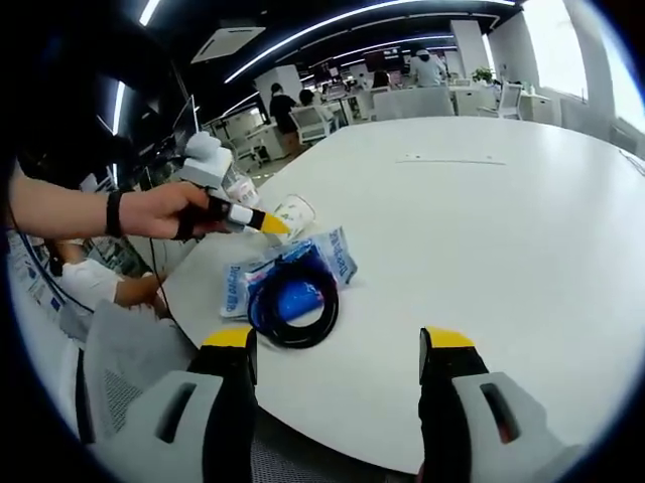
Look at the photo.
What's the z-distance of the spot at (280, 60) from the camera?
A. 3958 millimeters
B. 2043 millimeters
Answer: A
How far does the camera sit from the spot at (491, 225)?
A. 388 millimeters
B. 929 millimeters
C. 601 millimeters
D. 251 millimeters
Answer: D
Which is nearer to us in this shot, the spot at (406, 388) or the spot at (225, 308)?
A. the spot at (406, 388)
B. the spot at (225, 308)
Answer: A
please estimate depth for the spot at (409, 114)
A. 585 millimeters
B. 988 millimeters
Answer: B
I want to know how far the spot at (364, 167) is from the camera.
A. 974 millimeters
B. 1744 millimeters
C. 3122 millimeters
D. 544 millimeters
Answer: D
